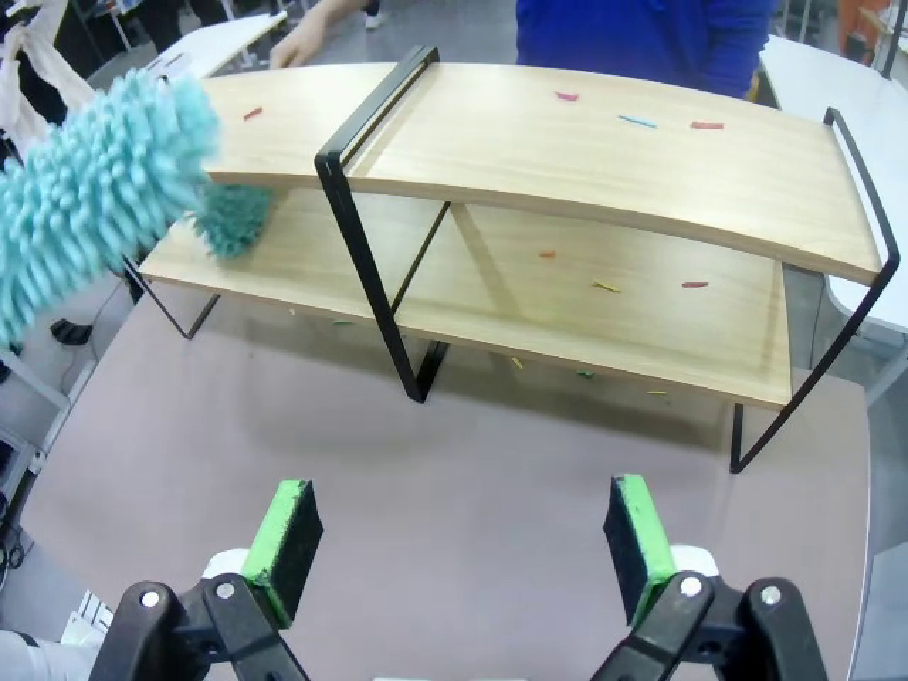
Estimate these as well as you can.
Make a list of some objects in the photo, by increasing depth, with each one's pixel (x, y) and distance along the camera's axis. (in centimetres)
teal microfiber duster: [104, 186]; 21.1 cm
white table: [463, 539]; 53.7 cm
teal microfiber duster: [231, 219]; 56.5 cm
white table: [203, 51]; 161.2 cm

